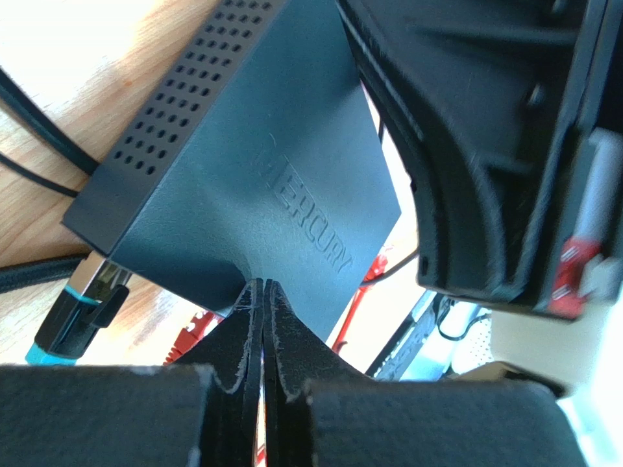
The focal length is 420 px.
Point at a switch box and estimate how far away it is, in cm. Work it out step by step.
Pixel: (234, 195)
Endpoints: (183, 297), (342, 30)
Size in pixels = √((342 - 183)² + (297 - 30)²) = 311 px
Physical size ≈ 10.0 cm
Depth = focal length × physical size / size in pixels = 420 × 10.0 / 311 = 13.5 cm
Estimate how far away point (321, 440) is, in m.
0.030
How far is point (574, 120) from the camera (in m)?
0.112
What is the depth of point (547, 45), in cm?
11.9
